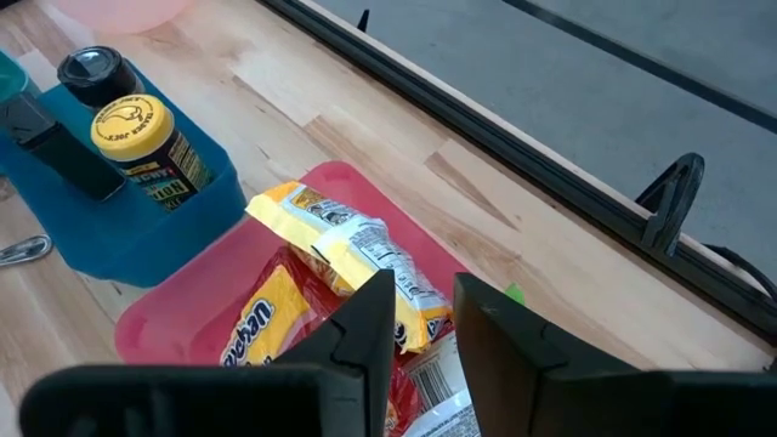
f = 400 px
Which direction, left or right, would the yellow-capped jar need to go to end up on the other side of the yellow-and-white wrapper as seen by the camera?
right

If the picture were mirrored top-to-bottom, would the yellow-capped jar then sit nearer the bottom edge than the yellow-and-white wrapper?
yes

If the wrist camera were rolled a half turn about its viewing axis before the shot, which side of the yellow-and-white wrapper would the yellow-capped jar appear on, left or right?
right

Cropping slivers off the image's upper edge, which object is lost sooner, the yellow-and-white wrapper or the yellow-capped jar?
the yellow-capped jar

